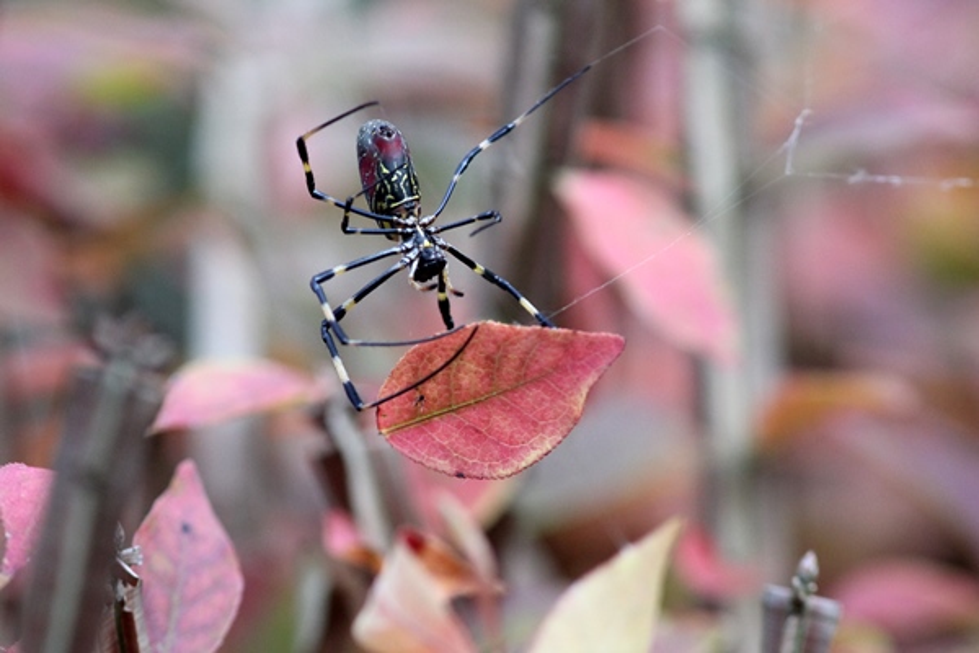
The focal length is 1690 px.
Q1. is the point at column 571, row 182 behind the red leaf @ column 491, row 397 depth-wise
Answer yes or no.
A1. yes

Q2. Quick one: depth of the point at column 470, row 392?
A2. roughly 22.6 cm

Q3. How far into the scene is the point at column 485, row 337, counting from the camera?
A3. roughly 22.3 cm

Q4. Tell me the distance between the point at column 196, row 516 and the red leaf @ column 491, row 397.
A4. roughly 4.4 cm

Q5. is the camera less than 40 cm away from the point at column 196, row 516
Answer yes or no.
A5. yes

